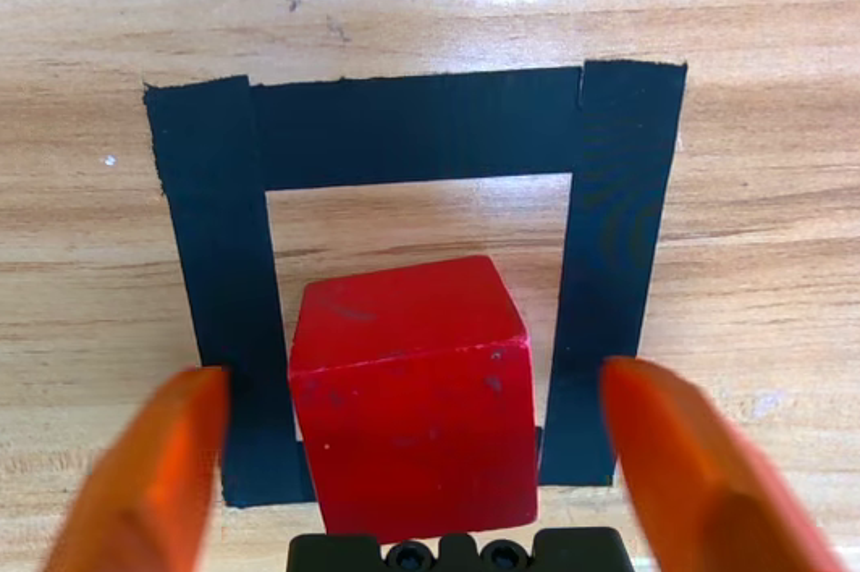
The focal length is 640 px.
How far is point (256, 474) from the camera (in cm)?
16.3
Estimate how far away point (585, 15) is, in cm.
11.5
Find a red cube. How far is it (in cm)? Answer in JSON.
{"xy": [411, 357], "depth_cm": 10.1}
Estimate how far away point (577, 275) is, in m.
0.139
